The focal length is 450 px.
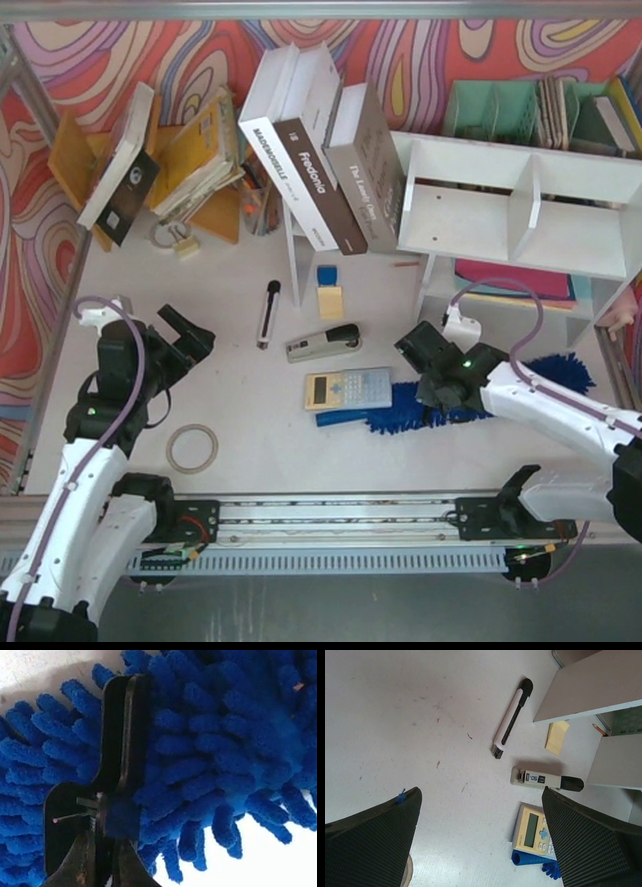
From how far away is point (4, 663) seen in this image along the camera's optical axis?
0.179m

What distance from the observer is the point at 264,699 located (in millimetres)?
156

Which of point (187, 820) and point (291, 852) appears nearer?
point (187, 820)

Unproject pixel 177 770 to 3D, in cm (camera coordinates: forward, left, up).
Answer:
(15.5, -0.6, -0.1)

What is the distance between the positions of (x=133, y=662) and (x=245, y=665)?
43 mm

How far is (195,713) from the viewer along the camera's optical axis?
155mm

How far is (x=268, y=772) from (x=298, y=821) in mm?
27

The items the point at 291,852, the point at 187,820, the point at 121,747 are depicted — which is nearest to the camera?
the point at 121,747

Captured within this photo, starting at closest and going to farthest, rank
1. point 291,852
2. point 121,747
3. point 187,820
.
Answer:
1. point 121,747
2. point 187,820
3. point 291,852

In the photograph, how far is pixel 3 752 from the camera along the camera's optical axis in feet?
0.515

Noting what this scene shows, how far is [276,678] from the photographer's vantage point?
15.4 cm

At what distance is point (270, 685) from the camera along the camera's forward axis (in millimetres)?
157

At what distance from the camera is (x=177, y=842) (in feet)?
0.592

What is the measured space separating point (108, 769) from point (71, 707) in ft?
0.157

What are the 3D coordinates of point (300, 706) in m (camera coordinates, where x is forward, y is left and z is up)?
(0.154, -0.046, 0.020)

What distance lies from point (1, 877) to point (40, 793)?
0.038m

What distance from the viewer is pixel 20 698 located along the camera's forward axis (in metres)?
0.183

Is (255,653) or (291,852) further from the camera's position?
(291,852)

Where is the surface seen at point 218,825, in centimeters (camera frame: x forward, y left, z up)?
(16.8, -2.2, -2.2)

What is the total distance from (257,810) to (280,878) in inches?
2.28

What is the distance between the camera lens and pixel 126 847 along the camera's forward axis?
0.131 metres

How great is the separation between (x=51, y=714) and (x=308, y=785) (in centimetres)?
9.7
